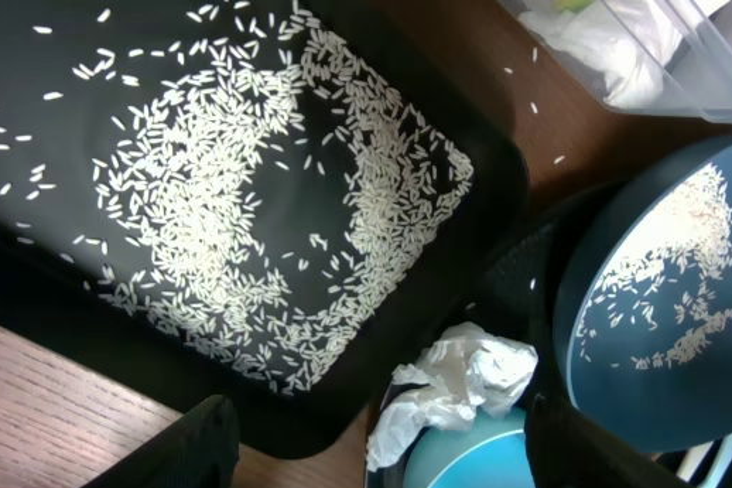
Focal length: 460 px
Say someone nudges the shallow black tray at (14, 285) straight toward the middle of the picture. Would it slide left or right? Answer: right
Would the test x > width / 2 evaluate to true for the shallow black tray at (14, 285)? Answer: no
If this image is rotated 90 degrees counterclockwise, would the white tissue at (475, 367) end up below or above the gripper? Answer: above
